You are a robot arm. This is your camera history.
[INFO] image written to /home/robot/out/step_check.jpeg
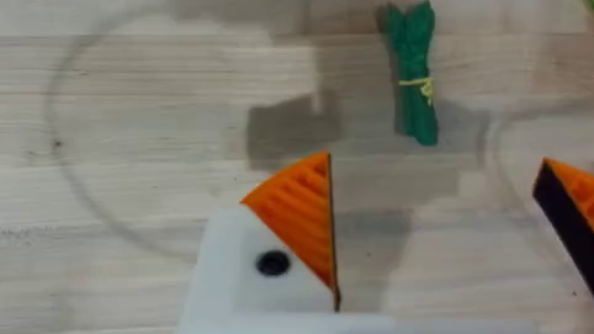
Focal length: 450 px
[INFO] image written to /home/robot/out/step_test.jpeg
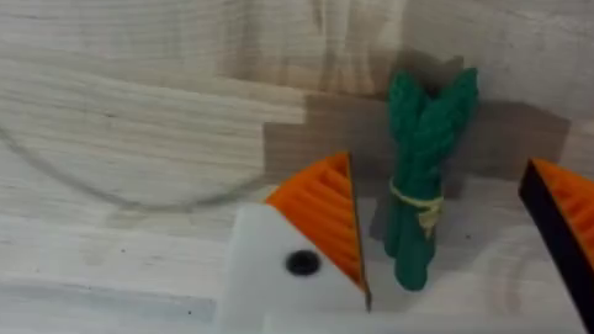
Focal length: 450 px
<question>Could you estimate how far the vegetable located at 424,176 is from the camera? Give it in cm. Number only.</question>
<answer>17.7</answer>
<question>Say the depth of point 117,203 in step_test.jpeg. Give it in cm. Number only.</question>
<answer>22.5</answer>
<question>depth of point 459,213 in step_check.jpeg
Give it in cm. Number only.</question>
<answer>36.3</answer>
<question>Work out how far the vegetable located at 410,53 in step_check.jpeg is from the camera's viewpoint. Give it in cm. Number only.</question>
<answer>31.0</answer>
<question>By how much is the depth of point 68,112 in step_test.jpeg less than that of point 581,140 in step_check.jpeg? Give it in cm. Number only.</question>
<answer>15.2</answer>
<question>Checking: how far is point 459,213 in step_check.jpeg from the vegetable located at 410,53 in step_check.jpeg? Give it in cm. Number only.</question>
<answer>14.1</answer>
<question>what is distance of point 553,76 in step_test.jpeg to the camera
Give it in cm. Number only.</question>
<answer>17.3</answer>
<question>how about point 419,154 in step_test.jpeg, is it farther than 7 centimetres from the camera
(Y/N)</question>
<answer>Y</answer>
